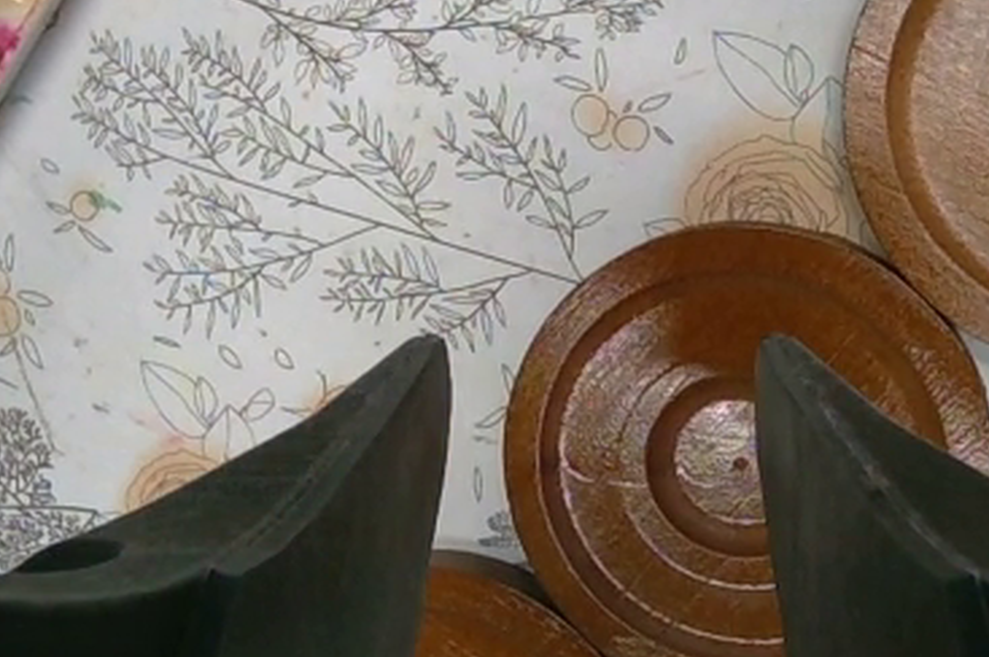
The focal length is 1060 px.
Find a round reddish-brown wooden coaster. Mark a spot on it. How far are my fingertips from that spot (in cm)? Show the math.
Where the fingertips would meet: at (600, 361), depth ≈ 14.9 cm
Round reddish-brown wooden coaster: at (629, 416), depth ≈ 24.1 cm
Ahead = object depth - fingertip depth = 24.1 - 14.9 = 9.2 cm
Right of the fingertips ≈ 0.6 cm
Down from the fingertips ≈ 2.4 cm
Straight-line distance = √(ahead² + right² + down²) = √(9.2² + 0.6² + 2.4²) = 9.5 cm
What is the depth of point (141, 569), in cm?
6.9
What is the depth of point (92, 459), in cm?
28.5
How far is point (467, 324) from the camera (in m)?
0.26
